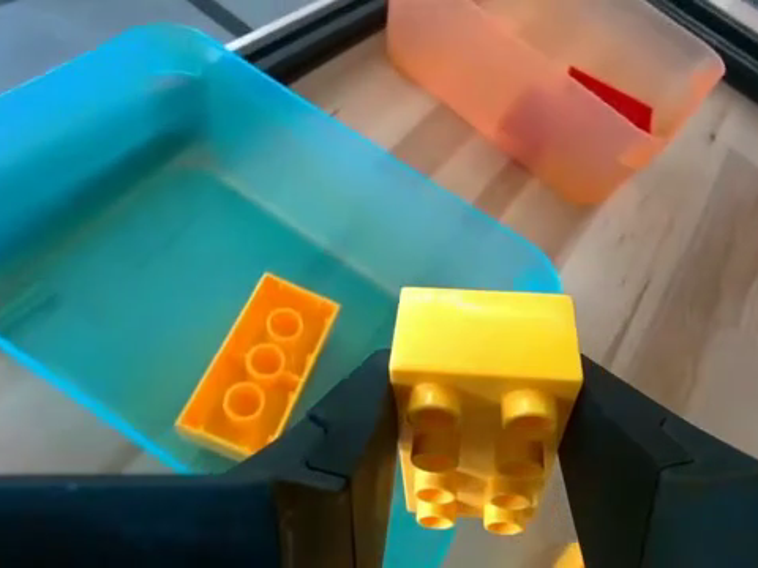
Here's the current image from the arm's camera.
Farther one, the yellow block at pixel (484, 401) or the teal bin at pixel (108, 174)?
The teal bin
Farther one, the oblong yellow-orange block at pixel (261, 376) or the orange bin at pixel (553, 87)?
The orange bin
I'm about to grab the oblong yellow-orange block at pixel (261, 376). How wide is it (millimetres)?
Approximately 31 mm
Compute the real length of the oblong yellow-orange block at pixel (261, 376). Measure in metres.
Approximately 0.065 m
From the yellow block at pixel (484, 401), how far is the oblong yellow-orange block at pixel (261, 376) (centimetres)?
Approximately 11.5 cm
